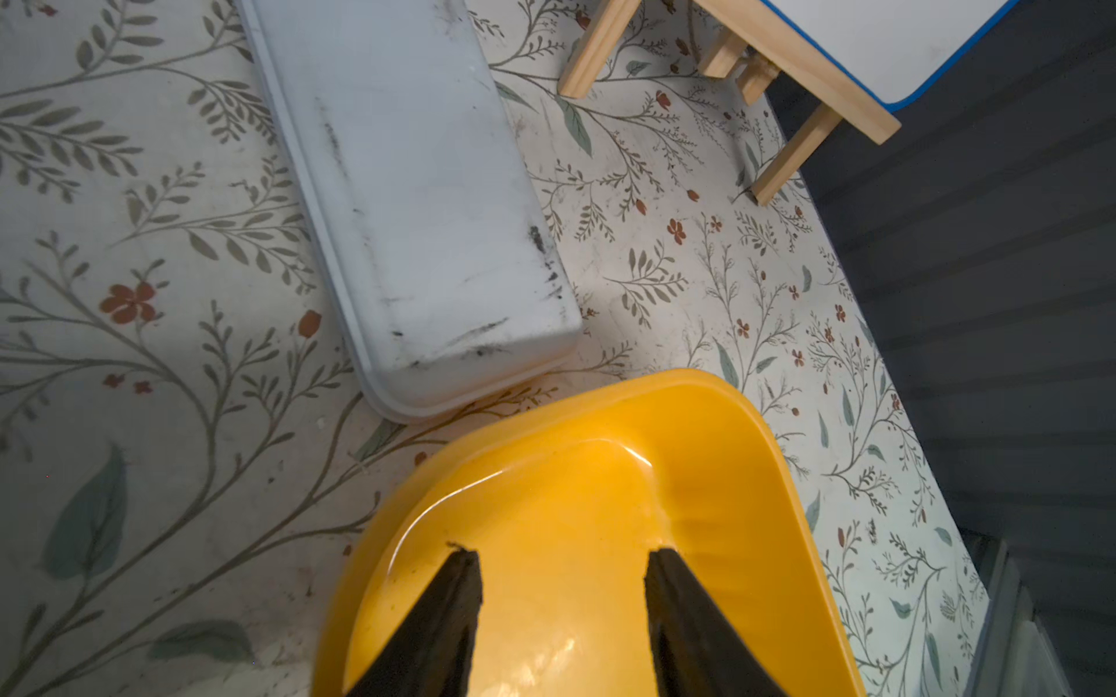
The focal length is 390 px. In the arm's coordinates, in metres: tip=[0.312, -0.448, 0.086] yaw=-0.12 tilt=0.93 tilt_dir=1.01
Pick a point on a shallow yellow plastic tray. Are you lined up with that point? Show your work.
Shallow yellow plastic tray: at (645, 466)
Going straight down, the gripper lands at: (473, 544)
Gap right in the picture ~ 0.085 m
Gap up in the picture ~ 0.029 m
Picture right, in the arm's axes = (cos(yaw), sin(yaw)) = (cos(-0.12), sin(-0.12)) = (0.993, -0.120)
Picture up, in the arm's axes = (-sin(yaw), cos(yaw)) = (0.120, 0.993)
Move = gap right * picture right + gap up * picture up = 0.085 * (0.993, -0.120) + 0.029 * (0.120, 0.993) = (0.088, 0.019) m
New position = tip + move = (0.312, -0.448) + (0.088, 0.019) = (0.400, -0.429) m
Length of the move = sqrt(0.088**2 + 0.019**2) = 0.090 m
Lined up (within 0.02 m)? 0.090 >= 0.02, so no
